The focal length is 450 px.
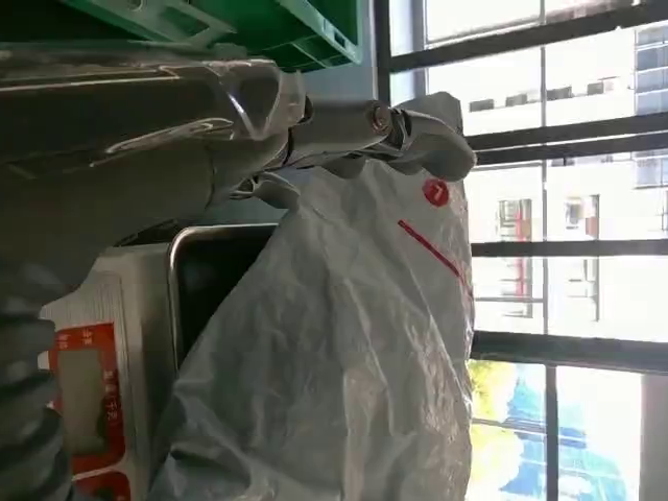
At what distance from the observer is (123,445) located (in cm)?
18.9

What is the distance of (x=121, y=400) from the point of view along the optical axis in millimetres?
189

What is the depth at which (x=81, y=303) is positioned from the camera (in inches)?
7.10

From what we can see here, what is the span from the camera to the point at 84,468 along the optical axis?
180 mm

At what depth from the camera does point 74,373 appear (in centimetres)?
17.9

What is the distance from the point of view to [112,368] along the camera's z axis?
187mm

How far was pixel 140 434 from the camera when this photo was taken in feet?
0.64
